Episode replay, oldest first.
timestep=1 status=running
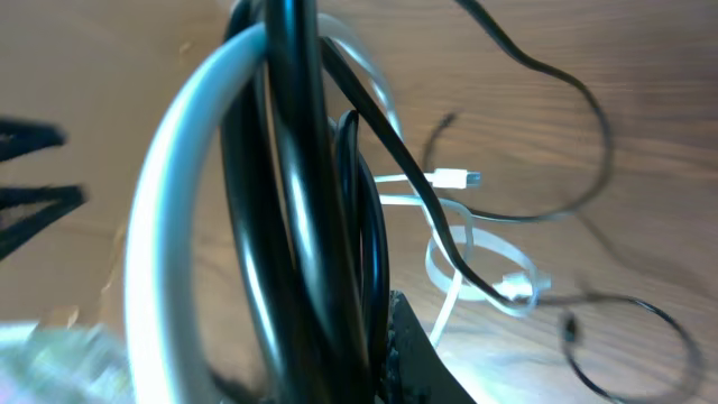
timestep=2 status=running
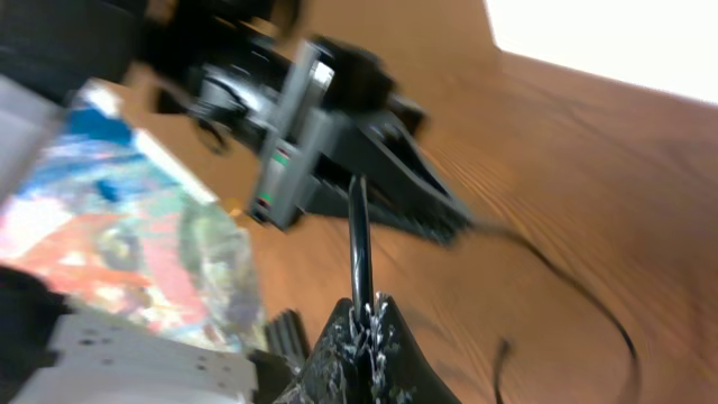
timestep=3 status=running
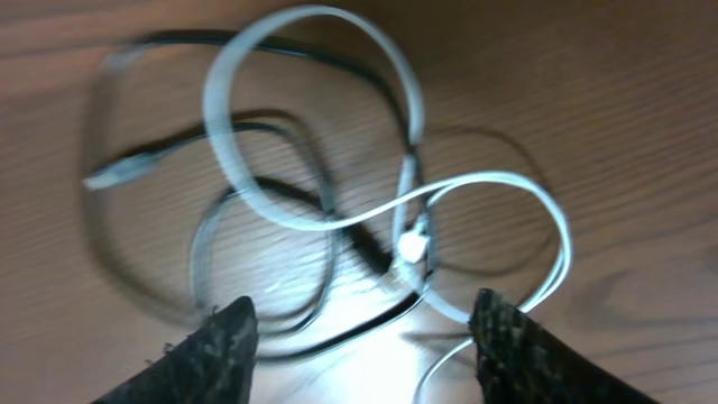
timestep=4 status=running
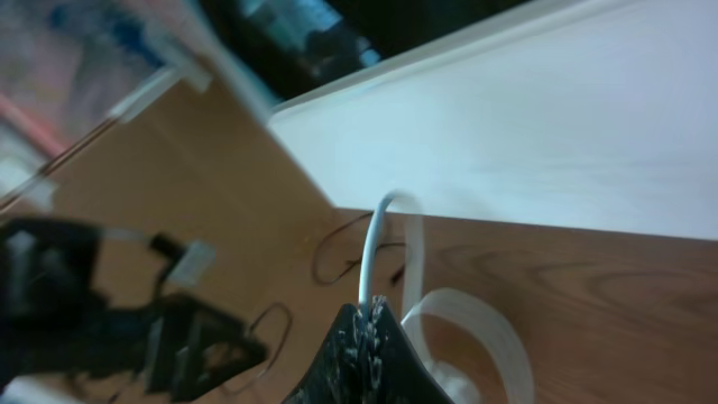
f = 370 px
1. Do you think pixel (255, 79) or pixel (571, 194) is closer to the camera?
Pixel (571, 194).
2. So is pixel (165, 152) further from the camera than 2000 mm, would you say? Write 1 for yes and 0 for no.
0
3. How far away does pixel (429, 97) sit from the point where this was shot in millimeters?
Close to 619 mm.
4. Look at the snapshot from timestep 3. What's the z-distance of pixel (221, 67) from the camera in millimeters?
Somewhere near 170 mm.
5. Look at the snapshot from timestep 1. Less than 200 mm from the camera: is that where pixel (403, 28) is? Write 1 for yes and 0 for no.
0
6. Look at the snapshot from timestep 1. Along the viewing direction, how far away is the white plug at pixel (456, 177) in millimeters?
Roughly 425 mm.
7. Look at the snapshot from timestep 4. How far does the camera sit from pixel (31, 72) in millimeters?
The depth is 788 mm.
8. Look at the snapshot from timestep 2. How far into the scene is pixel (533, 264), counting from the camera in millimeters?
About 515 mm from the camera.
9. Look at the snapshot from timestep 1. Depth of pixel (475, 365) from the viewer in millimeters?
Somewhere near 368 mm.
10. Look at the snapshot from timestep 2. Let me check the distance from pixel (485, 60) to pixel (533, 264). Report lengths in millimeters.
~621 mm
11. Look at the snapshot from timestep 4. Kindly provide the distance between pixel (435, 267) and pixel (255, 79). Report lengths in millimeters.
Roughly 743 mm in a straight line.
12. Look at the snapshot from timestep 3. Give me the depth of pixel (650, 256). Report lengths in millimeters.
Somewhere near 205 mm.
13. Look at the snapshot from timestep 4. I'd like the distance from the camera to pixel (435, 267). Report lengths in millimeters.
Somewhere near 753 mm.
